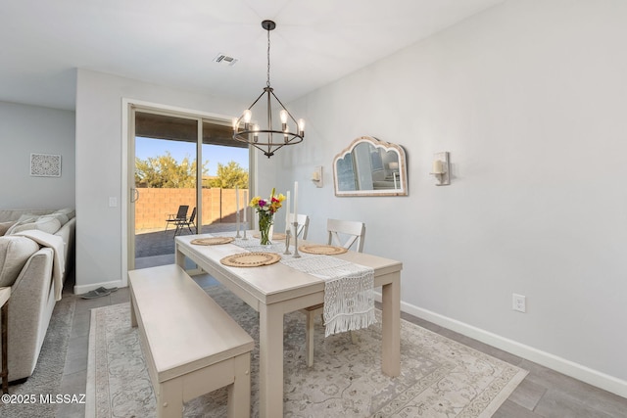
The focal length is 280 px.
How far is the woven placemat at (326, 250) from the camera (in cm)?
206.0
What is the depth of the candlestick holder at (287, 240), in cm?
191.0
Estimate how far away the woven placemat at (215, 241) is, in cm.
237.9
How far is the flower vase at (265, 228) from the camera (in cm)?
222.1
